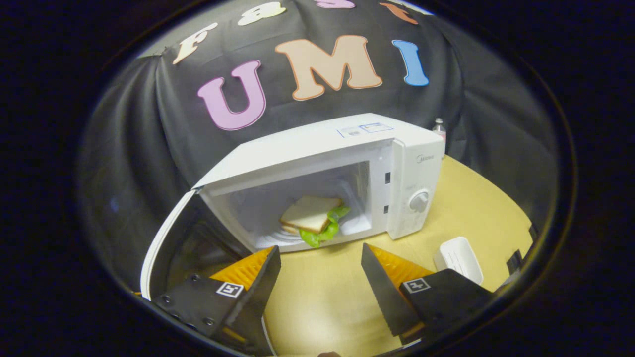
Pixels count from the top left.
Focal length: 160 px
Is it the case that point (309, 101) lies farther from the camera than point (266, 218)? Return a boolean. true
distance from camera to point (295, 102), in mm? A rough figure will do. 512 mm.
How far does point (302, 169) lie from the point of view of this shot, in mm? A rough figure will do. Maybe 226 mm.
